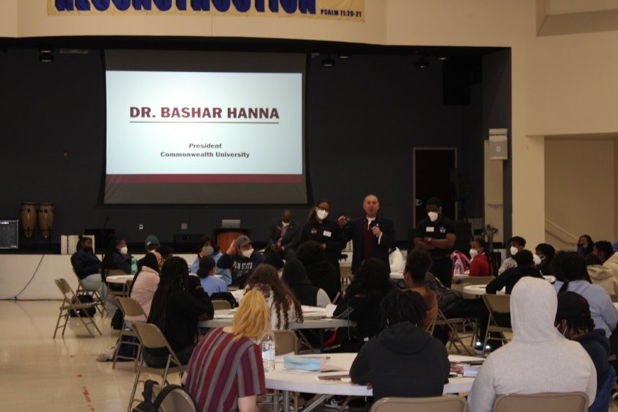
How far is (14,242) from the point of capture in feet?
52.3

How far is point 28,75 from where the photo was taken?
17.0 m

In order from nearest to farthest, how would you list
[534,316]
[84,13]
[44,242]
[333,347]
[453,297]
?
1. [534,316]
2. [333,347]
3. [453,297]
4. [84,13]
5. [44,242]

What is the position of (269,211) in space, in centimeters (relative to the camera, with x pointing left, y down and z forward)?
(77, 10, 1748)

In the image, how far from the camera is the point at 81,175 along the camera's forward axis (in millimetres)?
17109

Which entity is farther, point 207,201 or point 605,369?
point 207,201

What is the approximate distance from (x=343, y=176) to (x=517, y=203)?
205 inches

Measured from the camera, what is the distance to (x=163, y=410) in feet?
12.1

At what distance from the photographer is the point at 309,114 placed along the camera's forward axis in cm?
1755

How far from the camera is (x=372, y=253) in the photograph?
9820 millimetres

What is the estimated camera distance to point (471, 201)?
17.5 meters

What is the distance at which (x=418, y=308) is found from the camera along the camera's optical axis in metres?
3.95

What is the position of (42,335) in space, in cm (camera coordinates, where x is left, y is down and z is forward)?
(310, 151, 1050)

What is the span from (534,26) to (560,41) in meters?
0.43

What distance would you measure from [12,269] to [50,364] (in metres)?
6.26

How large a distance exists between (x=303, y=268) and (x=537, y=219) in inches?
270

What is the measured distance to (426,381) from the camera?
12.1ft

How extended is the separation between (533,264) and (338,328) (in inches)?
81.5

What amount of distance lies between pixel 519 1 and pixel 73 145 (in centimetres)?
872

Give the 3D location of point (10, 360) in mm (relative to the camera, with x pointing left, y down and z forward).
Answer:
(2909, 1512, 8801)

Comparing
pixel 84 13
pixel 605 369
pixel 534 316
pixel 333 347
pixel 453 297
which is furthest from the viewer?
pixel 84 13

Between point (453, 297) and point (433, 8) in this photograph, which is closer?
point (453, 297)

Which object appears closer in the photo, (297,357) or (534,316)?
(534,316)
